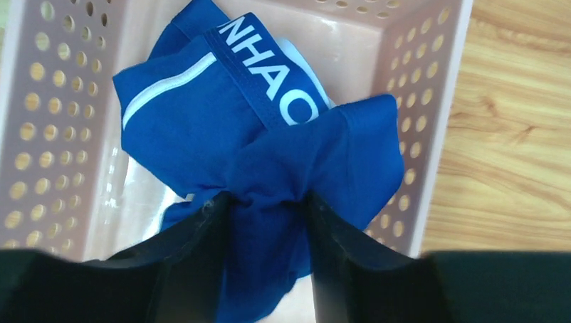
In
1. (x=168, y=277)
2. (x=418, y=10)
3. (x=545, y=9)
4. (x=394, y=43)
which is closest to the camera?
(x=168, y=277)

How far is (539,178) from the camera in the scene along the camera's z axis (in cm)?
25.5

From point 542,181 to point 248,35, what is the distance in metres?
0.265

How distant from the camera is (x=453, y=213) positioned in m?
0.249

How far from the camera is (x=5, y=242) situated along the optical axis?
5.76 inches

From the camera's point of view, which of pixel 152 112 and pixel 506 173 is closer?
pixel 152 112

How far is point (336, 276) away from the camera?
0.200ft

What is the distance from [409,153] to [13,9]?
0.669 feet

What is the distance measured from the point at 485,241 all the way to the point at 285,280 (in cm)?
20.5

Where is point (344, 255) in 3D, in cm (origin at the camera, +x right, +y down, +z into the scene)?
(1.4, 2.2, 7.3)

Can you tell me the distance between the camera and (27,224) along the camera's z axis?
0.516ft

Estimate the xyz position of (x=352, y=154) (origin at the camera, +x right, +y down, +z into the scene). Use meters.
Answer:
(0.029, -0.003, 0.134)

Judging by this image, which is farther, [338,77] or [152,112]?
[338,77]

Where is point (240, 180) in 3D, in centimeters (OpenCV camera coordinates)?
(-1.9, 0.8, 13.0)

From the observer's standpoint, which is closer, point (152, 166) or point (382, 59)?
point (152, 166)

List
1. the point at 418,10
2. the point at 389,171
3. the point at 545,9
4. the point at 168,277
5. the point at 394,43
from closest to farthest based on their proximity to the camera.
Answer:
1. the point at 168,277
2. the point at 389,171
3. the point at 418,10
4. the point at 394,43
5. the point at 545,9

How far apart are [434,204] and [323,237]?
0.625 ft

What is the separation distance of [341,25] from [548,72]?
17.6cm

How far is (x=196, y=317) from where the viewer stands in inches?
3.19

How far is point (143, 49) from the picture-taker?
0.702 ft

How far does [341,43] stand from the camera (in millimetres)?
228

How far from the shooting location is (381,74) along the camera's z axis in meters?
0.224
